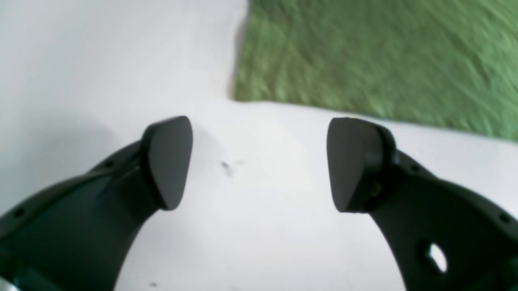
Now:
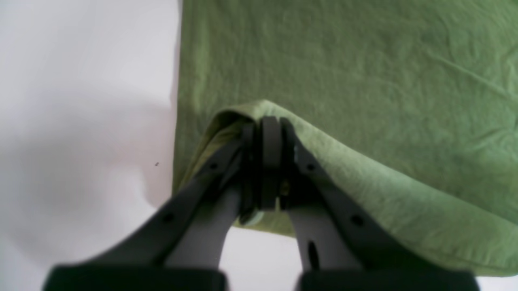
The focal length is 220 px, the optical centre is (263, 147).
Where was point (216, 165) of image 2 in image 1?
on the gripper
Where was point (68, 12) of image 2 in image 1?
out of view
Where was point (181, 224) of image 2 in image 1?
on the gripper
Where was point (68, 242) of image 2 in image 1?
[90, 99]
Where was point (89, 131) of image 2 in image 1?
[120, 16]
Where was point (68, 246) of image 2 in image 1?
[89, 102]
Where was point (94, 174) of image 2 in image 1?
[119, 49]
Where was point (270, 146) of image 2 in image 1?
moved
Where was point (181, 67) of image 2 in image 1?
out of view
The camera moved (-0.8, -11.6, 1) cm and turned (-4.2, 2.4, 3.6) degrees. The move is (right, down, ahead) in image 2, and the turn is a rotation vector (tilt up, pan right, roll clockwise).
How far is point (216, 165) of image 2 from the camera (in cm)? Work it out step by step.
Match in image 1: it moves with the camera, so can't triangulate
Depth by eye ≈ 8.9 cm
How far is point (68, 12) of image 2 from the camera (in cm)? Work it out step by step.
Match in image 1: out of view, so can't triangulate
Depth by eye ≈ 20.0 cm
